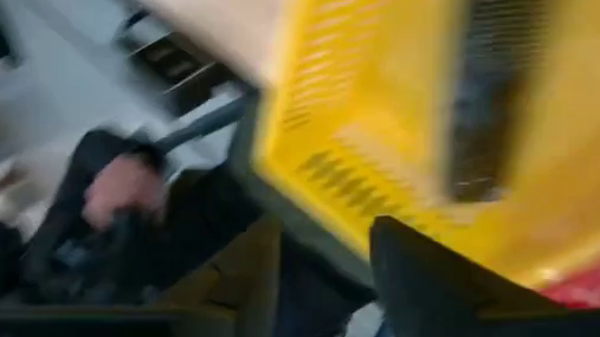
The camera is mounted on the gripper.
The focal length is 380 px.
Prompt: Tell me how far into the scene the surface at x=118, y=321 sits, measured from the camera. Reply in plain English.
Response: Approximately 1.4 inches.

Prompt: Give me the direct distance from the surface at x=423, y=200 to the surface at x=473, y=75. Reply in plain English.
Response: Around 2.7 inches.

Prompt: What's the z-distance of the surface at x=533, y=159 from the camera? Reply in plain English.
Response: Roughly 5.9 inches.

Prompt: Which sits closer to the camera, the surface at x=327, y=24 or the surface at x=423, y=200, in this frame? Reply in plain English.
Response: The surface at x=327, y=24 is closer to the camera.

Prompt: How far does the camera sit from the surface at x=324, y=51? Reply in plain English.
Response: 5.8 inches.

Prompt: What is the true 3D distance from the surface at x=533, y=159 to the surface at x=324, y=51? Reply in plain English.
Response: It's about 3.5 inches.

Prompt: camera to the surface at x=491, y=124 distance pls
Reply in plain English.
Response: Approximately 5.7 inches.

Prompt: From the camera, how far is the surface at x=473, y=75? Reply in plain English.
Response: Around 5.3 inches.

